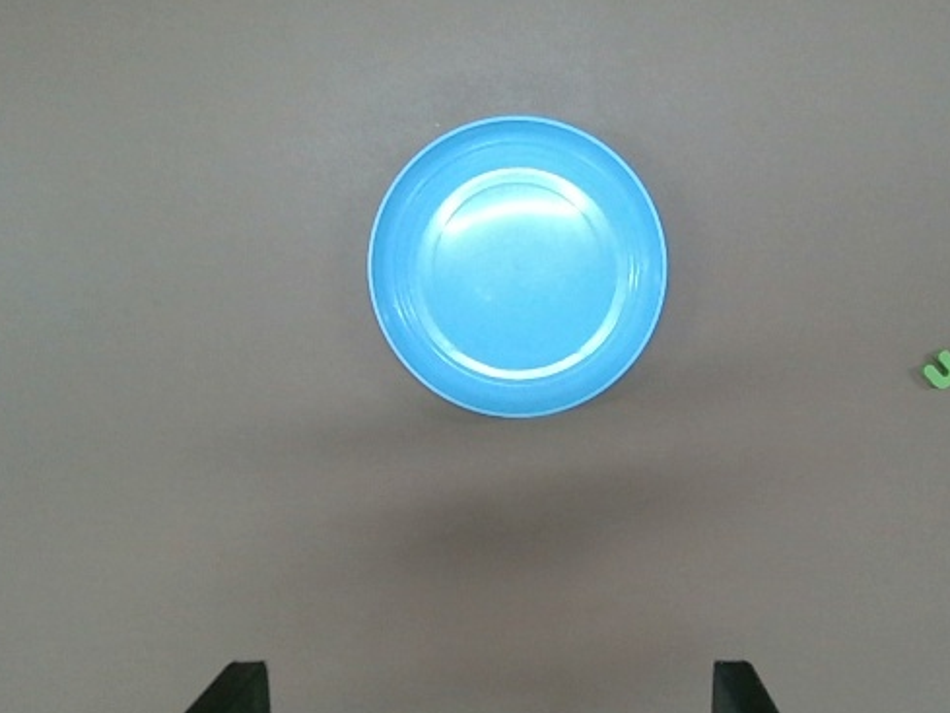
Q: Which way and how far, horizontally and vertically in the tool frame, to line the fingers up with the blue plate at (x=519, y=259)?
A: left 0.4 cm, then up 12.2 cm
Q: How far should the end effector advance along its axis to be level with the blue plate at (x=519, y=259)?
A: approx. 36.1 cm
